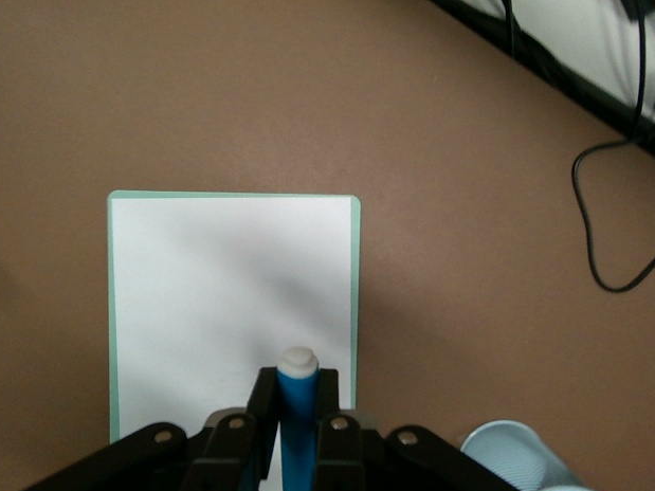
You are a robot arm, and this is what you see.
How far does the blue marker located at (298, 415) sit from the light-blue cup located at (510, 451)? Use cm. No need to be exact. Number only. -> 26
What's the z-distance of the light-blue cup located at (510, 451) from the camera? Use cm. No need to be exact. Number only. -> 33
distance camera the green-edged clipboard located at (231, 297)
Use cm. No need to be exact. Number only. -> 36
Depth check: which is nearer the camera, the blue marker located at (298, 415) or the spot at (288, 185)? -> blue marker located at (298, 415)
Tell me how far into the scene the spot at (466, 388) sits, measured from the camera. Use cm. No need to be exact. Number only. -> 37
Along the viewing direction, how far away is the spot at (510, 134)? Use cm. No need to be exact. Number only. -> 36
